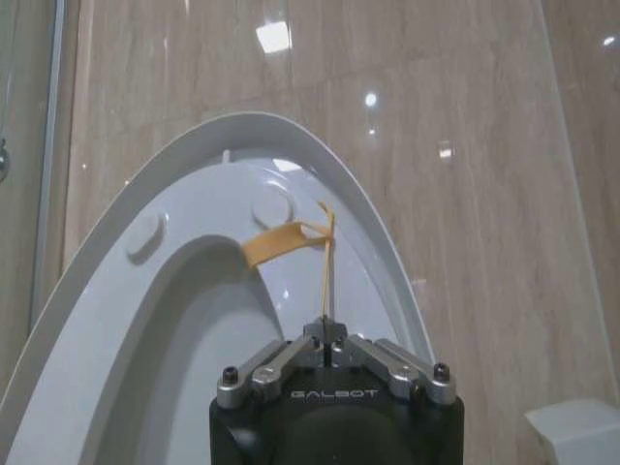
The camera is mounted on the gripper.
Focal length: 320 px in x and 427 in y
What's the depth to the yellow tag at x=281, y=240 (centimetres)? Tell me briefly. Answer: Roughly 24.8 centimeters.
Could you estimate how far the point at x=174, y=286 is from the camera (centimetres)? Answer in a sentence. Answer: That's 28.4 centimeters.
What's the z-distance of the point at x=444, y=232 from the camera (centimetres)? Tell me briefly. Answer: Roughly 51.5 centimeters from the viewpoint.
